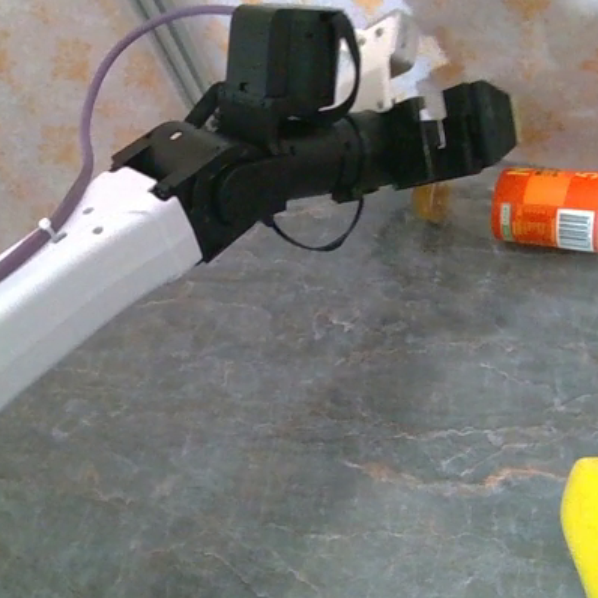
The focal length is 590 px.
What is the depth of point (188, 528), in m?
0.42
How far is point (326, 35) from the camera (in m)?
0.35
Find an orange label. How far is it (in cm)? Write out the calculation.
Pixel: (549, 209)
Opposite edges: (544, 245), (553, 170)
Size in the image = sqrt((553 - 544)^2 + (245 - 170)^2) = 76 px
True size: about 5.5 cm
Depth = focal length * true size / size in the image = 590 * 5.5 / 76 = 42.7 cm
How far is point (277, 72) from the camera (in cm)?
35.1
